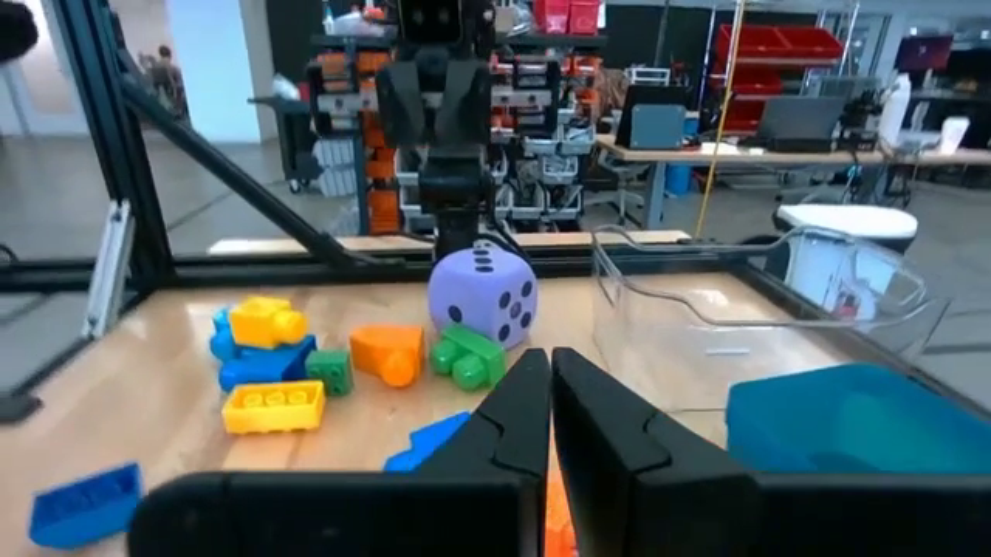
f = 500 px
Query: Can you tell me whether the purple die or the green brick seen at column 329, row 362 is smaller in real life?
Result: green brick
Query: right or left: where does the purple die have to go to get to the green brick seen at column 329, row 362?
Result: left
